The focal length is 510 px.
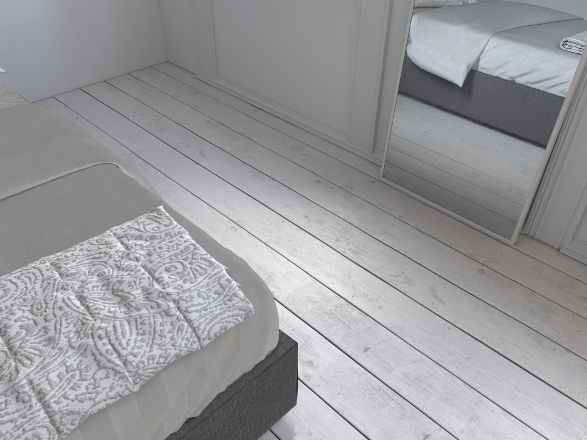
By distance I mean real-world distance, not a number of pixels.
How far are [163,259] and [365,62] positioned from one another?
158 centimetres

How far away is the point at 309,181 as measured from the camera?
2.39 meters

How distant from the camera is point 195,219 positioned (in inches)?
85.0

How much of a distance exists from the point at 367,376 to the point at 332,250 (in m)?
0.58

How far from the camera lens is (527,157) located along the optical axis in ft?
6.11

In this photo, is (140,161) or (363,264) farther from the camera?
(140,161)

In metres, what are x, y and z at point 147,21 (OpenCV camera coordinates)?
(-0.96, -1.29, 3.34)

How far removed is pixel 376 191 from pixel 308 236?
1.48ft

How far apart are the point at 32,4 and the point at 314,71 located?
63.9 inches

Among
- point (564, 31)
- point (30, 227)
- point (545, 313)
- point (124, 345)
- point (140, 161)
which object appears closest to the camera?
point (124, 345)

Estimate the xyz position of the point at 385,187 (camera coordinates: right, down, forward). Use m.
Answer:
(0.43, -0.14, 2.35)

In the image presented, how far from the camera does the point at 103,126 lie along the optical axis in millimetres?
2802

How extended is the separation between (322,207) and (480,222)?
664mm

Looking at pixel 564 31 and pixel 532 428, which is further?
pixel 564 31

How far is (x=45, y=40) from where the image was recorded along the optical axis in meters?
2.94

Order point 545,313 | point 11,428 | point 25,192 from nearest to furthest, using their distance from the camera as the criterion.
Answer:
point 11,428 < point 25,192 < point 545,313

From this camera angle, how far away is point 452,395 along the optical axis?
150 centimetres

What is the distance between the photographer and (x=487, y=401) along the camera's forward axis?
149 centimetres

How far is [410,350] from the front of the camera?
1.63 meters

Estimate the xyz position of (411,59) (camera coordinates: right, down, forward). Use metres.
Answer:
(0.48, -0.64, 2.05)

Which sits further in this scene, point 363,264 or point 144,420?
point 363,264

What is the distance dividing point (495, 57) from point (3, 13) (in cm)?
251

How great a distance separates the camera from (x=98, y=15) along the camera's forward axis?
3096 mm
